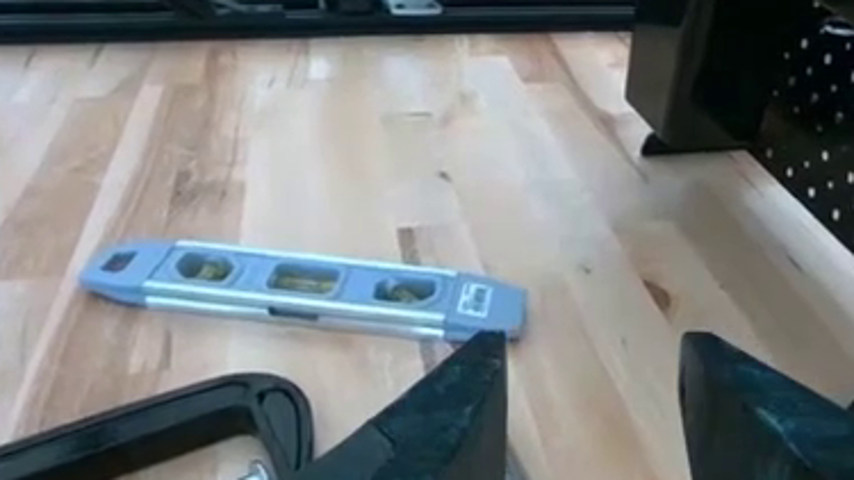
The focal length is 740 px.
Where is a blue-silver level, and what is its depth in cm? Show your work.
Location: (199, 278)
Endpoints: (89, 265), (526, 314)
Span in the image = √((526 − 89)² + (314 − 265)²) = 440 px
Physical span ≈ 22.7 cm
Distance = focal length × physical span ÷ span in the image = 740 × 22.7 ÷ 440 = 38.2 cm
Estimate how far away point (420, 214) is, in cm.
45.9
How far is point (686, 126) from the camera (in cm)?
45.8
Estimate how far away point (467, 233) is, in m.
0.446
